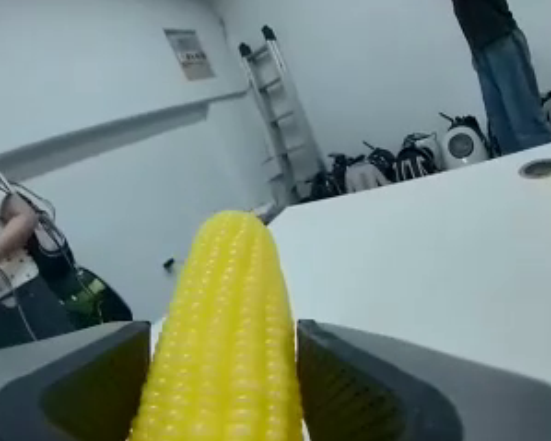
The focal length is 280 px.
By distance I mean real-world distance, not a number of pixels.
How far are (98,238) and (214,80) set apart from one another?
1.767 metres

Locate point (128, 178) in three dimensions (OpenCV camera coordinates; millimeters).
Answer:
(-984, -272, 1681)

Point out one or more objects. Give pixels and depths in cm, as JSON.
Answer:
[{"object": "yellow corn cob", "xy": [218, 432], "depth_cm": 7.2}]

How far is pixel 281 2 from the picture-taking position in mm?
2191

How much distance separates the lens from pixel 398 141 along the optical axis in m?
2.390

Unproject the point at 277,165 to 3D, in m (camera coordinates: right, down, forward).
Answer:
(0.027, -0.573, 2.877)

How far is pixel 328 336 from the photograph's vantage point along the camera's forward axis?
8.5 centimetres

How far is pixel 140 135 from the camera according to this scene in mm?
1790

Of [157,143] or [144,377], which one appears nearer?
[144,377]

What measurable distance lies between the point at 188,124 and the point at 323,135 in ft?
4.282

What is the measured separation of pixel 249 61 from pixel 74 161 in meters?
1.980

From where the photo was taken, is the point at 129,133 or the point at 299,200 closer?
the point at 129,133

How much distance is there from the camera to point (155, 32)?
1857mm

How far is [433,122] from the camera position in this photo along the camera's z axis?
2.188 meters

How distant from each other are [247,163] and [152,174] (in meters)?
1.061

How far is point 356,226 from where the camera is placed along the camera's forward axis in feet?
1.528

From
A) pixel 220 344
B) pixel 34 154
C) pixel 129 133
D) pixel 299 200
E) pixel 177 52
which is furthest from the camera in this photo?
pixel 299 200

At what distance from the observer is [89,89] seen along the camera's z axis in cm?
139.1
